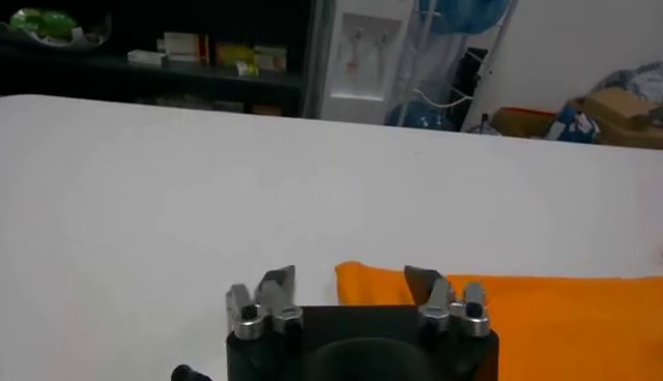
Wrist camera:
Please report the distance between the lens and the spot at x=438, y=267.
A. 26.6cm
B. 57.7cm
A
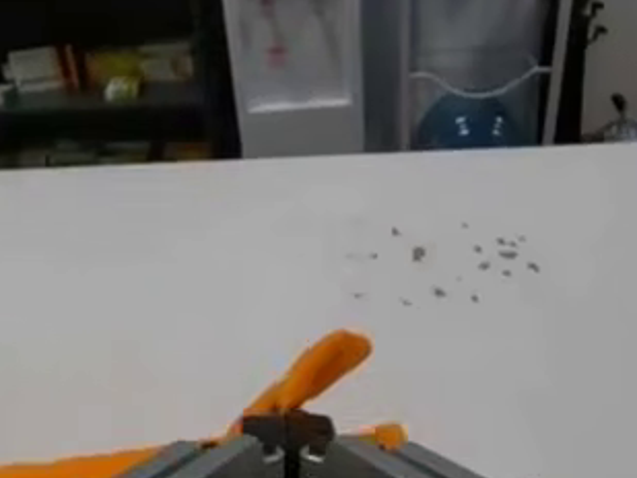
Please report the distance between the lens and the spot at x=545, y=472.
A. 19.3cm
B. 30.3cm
B
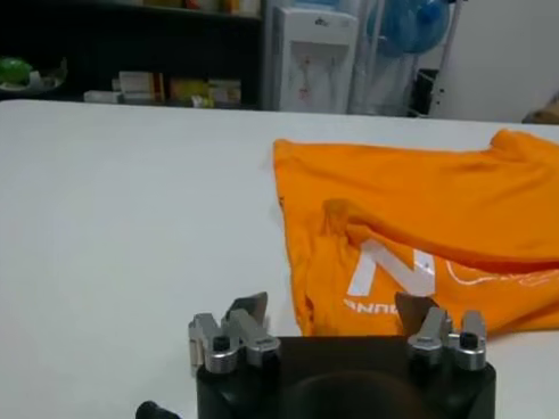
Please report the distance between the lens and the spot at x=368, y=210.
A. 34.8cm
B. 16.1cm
A
